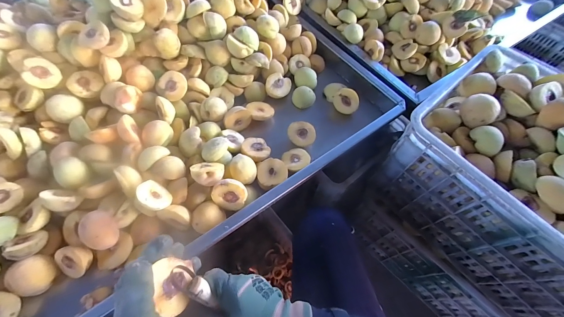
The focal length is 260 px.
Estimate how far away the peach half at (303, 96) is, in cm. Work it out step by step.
Edge pixels: (291, 97), (316, 97)
Physical size ≈ 6.3 cm
Size in the image = 316 − 291 = 25 px
Depth = focal length × physical size / size in the image = 260 × 6.3 / 25 = 65.5 cm
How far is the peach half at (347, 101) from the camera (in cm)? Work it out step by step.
Edge pixels: (345, 87), (345, 114)
Physical size ≈ 6.8 cm
Size in the image = 114 − 87 = 27 px
Depth = focal length × physical size / size in the image = 260 × 6.8 / 27 = 65.5 cm
